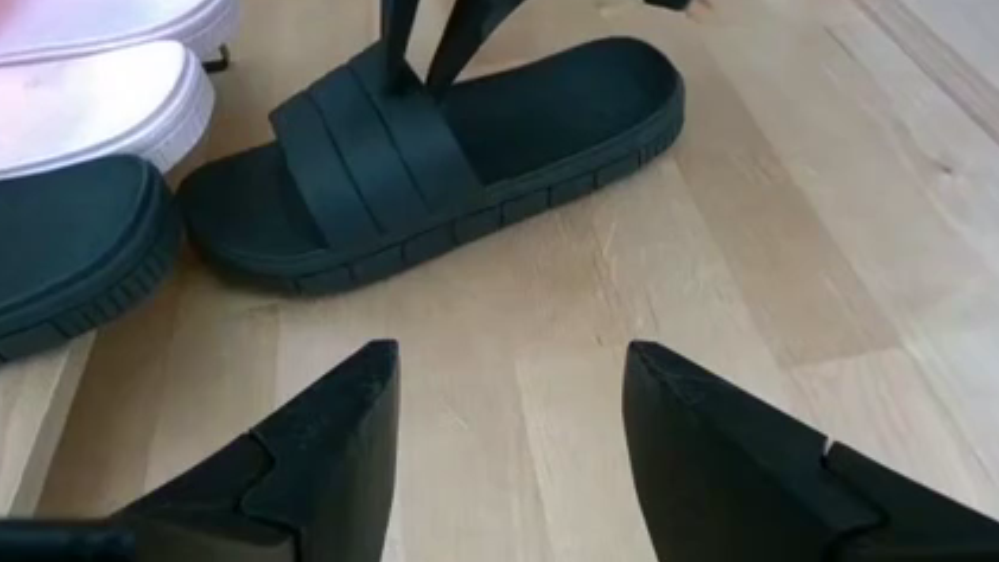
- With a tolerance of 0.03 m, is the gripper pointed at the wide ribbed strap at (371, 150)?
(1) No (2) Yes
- 1
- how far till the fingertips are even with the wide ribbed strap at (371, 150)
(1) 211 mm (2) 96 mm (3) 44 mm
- 1
